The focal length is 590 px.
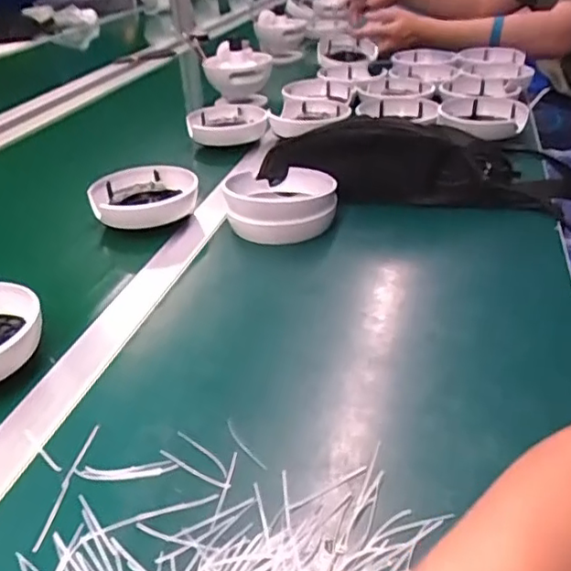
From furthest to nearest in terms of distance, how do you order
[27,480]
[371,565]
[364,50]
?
[364,50] > [27,480] > [371,565]

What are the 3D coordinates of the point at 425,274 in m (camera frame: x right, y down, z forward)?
(0.126, -0.009, 0.533)

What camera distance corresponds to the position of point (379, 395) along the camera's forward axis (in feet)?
1.329

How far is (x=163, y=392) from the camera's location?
41.7 cm

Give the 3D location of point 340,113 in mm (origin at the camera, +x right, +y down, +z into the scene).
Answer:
(79, -245, 845)

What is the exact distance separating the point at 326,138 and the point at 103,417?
39.8cm

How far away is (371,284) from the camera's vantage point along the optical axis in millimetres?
528

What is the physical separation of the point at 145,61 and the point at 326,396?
48.70 inches

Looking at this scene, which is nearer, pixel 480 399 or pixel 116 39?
pixel 480 399

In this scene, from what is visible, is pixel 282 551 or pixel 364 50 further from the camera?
pixel 364 50

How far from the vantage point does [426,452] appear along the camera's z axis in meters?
0.365

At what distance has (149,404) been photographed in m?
0.407

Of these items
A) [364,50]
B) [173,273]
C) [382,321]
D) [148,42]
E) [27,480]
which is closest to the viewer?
[27,480]

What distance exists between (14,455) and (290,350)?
7.89 inches

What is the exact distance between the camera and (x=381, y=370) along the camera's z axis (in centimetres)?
42.6

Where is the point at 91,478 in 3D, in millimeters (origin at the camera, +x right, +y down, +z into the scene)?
(-116, 116, 356)

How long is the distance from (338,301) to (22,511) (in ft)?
0.921

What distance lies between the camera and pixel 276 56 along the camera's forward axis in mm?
1455

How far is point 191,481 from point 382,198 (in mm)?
428

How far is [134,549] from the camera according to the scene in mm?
312

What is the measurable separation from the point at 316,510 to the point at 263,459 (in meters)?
0.047

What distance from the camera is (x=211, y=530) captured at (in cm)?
32.1
